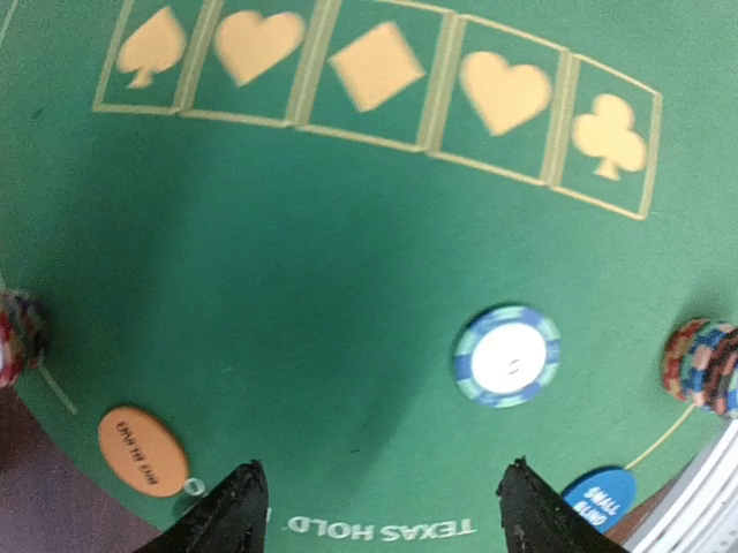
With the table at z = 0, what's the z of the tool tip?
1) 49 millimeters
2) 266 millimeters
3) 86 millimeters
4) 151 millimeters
1
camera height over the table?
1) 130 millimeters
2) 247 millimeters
1
